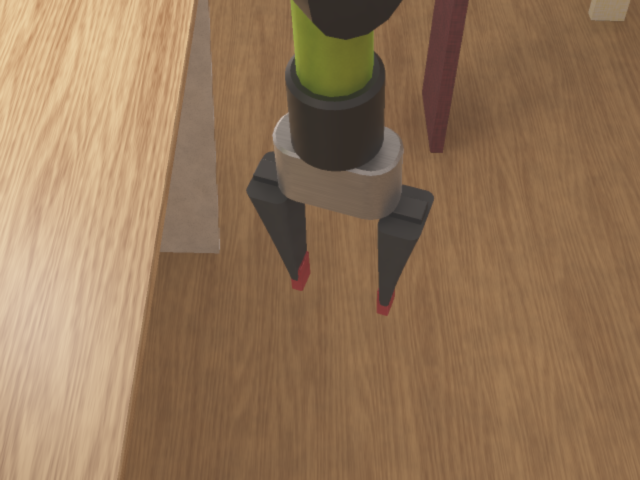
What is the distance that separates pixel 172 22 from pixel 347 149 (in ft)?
3.252

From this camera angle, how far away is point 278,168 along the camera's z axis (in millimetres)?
562

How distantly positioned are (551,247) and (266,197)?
1.571 meters

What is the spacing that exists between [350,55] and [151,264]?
664 mm

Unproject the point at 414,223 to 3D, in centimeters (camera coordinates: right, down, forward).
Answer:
(5.6, -1.0, 57.1)

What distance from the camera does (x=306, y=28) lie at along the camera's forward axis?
1.506ft

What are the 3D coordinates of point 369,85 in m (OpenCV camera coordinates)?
(0.025, -0.079, 0.494)

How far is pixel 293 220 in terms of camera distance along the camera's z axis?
0.613 metres

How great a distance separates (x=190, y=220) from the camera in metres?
1.945

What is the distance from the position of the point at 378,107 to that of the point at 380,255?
0.119m

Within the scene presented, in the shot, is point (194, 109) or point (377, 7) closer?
point (377, 7)

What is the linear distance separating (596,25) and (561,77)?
0.956 feet

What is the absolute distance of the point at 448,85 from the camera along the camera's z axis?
6.990 feet

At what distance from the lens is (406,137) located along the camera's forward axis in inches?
90.90

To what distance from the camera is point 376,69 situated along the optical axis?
1.641 ft

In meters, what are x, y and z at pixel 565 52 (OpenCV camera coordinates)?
(0.658, -0.503, 2.592)

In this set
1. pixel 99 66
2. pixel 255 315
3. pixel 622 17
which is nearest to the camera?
pixel 99 66

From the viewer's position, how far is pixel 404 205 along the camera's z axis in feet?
1.876

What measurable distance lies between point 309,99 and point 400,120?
1.887m

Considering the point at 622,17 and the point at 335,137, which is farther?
the point at 622,17

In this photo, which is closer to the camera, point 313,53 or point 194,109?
point 313,53

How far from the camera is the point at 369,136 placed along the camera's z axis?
20.27 inches

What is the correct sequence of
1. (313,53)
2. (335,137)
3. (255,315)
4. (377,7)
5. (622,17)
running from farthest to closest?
(622,17) → (255,315) → (335,137) → (313,53) → (377,7)
